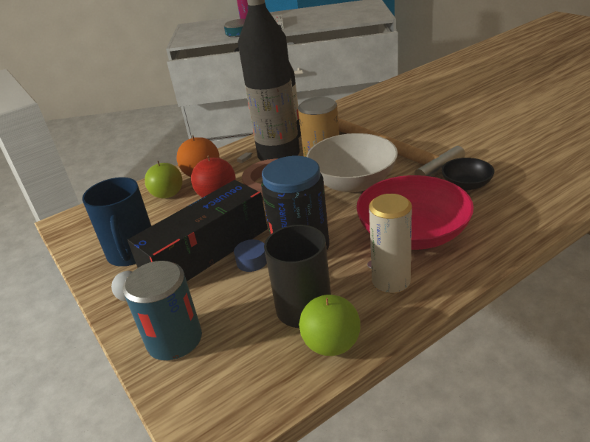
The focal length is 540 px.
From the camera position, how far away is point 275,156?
1.056m

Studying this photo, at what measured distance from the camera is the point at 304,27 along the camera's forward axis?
1.713 metres

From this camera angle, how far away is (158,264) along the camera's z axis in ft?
2.178

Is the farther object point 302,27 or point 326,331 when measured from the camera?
point 302,27

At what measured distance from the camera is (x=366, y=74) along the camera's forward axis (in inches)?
65.99

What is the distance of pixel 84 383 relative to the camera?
1.671m

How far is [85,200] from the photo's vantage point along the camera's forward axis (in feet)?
2.673

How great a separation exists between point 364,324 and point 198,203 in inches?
12.75

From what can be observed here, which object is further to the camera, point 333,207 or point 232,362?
point 333,207

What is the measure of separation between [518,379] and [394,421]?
379mm

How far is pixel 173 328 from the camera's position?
2.126ft

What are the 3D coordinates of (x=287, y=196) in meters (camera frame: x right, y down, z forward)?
(-0.011, -0.034, 0.731)

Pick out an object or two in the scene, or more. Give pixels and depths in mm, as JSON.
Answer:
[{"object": "bowl", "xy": [354, 160], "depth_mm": 1013}, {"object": "bottle", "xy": [268, 84], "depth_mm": 970}, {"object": "can", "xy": [317, 121], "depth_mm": 988}, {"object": "cylinder", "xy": [250, 255], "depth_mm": 796}]

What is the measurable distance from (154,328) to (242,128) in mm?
1293

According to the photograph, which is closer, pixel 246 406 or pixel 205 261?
pixel 246 406

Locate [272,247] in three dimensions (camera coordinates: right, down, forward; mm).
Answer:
(-29, 35, 693)

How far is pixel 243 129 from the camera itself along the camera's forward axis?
73.03 inches

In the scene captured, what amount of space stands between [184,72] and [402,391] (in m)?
1.148
